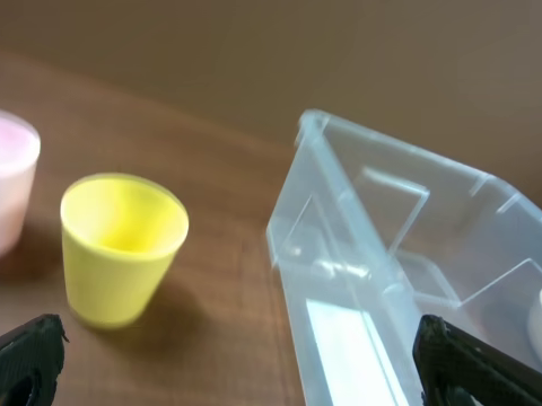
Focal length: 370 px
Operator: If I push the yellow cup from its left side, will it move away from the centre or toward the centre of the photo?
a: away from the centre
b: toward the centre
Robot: b
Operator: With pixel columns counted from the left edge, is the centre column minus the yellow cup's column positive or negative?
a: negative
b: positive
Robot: b
